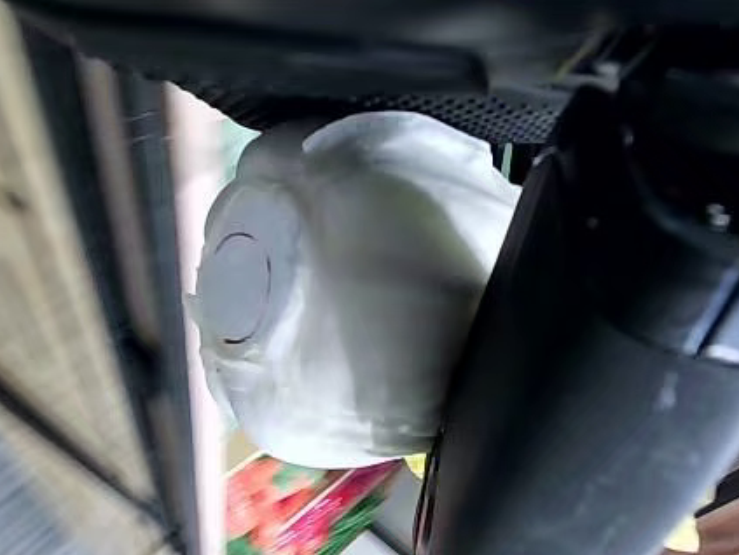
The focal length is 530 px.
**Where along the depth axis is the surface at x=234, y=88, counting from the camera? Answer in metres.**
0.073 metres

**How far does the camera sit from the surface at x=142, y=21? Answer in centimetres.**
5.5 centimetres

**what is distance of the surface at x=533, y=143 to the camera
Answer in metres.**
0.087 metres

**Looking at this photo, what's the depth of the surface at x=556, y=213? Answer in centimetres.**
5.4 centimetres

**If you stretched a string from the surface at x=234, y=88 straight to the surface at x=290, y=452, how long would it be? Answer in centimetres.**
5.2 centimetres

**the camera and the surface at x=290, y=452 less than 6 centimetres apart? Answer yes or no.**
no

